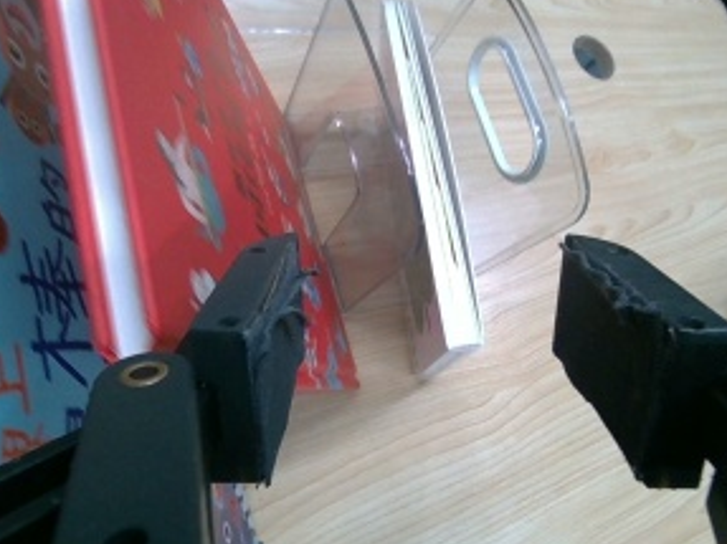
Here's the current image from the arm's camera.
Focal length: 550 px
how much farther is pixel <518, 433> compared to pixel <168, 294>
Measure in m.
Depth difference is 0.266 m.
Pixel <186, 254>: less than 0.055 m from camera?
no
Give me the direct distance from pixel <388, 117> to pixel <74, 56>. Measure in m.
Just about 0.178 m.
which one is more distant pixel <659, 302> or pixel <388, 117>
Pixel <388, 117> lies farther out.
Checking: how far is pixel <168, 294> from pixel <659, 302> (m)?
roughly 0.078 m
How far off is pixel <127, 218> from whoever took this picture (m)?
About 0.092 m.
